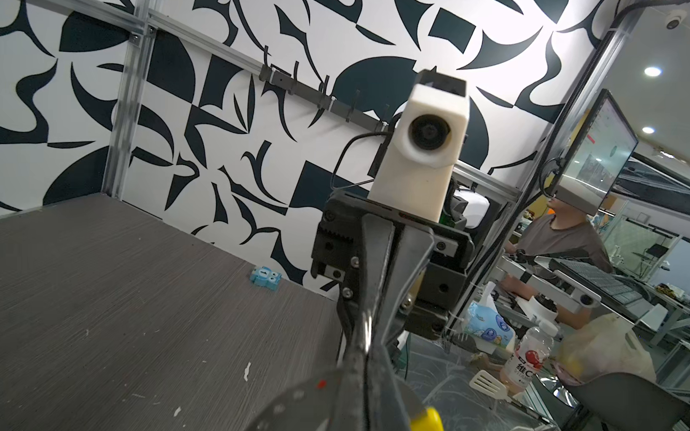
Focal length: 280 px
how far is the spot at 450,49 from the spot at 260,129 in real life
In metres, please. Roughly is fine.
Somewhere around 0.51 metres.
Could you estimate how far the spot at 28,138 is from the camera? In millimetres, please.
Roughly 611 millimetres.
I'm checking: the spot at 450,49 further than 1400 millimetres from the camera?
No.
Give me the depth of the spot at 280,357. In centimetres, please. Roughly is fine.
Maybe 57 centimetres.
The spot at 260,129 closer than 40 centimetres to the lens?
No.
